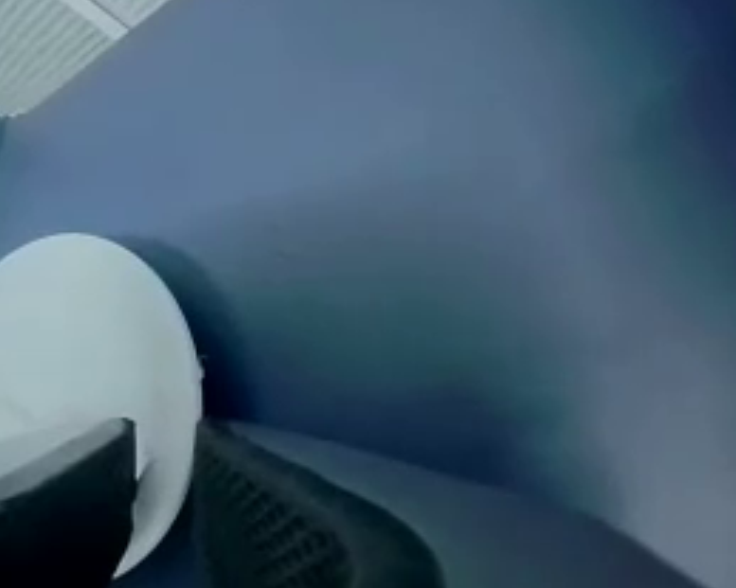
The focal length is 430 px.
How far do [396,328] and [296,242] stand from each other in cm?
3.7

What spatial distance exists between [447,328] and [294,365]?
0.040 meters

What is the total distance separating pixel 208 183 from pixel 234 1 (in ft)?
0.322

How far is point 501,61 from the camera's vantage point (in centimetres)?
11.7

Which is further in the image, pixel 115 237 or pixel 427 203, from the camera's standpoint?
pixel 115 237

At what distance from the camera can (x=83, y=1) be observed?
1.465ft

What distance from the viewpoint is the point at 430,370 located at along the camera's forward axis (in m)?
0.107

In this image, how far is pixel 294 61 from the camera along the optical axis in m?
0.144

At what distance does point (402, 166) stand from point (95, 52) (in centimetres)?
71.0

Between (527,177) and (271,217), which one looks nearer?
(527,177)

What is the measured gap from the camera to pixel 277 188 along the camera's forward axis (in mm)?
132

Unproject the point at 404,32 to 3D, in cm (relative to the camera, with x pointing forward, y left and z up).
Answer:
(13.0, -1.7, 8.1)

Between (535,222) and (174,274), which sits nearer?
(535,222)

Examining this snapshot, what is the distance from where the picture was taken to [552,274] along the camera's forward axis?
0.102 m

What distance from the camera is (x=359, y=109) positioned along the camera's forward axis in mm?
129

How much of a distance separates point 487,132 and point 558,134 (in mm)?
18

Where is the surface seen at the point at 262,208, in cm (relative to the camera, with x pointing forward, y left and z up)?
(13.2, 3.1, 2.6)

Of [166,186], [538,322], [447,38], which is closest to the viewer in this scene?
[538,322]

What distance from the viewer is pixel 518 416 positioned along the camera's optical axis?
99 mm

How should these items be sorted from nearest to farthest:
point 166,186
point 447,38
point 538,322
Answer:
1. point 538,322
2. point 447,38
3. point 166,186

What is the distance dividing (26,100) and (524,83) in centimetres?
88.4

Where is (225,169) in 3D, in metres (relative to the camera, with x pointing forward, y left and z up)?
(0.142, 0.047, 0.043)

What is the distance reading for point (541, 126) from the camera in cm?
11.0
